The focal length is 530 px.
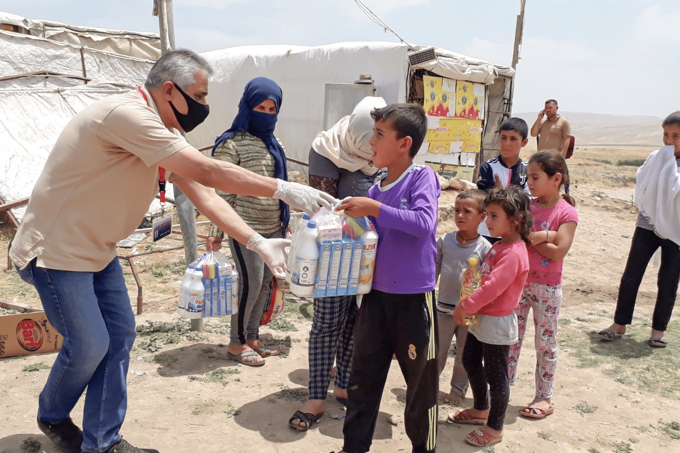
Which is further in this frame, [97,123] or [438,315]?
[438,315]

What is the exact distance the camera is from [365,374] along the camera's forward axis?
255cm

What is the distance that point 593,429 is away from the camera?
3324mm

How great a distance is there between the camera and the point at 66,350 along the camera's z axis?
2387 mm

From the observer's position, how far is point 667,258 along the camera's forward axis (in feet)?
15.3

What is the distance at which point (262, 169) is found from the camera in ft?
12.1

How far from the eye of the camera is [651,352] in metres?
4.63

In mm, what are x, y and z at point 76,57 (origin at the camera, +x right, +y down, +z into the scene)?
(-5712, -3678, 11438)

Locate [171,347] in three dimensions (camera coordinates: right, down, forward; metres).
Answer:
(-1.33, 0.95, 4.14)

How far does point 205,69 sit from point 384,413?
7.58 ft

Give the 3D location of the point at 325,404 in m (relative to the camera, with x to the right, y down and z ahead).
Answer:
(-0.09, 1.14, 3.37)

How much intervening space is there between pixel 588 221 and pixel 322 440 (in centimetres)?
1004

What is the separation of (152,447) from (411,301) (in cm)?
161

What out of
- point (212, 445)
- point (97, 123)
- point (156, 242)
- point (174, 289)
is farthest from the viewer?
point (156, 242)

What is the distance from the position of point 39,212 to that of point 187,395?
165 centimetres

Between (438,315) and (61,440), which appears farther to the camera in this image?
(438,315)

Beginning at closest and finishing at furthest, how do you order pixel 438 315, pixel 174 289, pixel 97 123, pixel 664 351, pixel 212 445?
pixel 97 123 → pixel 212 445 → pixel 438 315 → pixel 664 351 → pixel 174 289

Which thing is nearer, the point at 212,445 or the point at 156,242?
the point at 212,445

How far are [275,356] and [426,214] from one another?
2.22m

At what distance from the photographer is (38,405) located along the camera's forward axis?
3.17 m

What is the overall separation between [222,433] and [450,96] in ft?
27.3

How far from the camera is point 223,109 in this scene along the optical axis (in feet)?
43.6

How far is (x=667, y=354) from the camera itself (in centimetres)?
460
